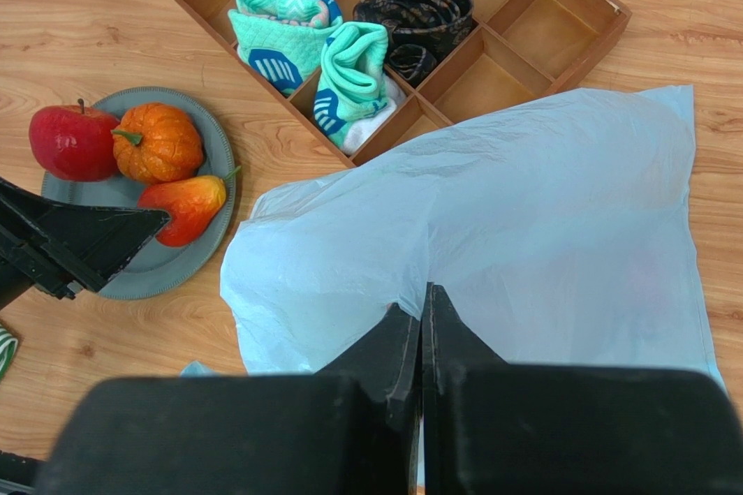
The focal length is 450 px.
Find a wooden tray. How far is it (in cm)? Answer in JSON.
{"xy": [547, 33], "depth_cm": 42.7}
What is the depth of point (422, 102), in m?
0.40
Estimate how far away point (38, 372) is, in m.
0.47
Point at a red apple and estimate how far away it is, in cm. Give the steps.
Location: (72, 139)
Edge pixels: (72, 180), (74, 105)
Size in pixels = sqrt((74 - 72)^2 + (180 - 105)^2) = 75 px
Actual size: about 7.0 cm
Depth = focal length * actual size / size in pixels = 450 * 7.0 / 75 = 42.0 cm
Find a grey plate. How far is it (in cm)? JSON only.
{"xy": [162, 267], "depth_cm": 44.9}
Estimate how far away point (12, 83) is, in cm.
51.9
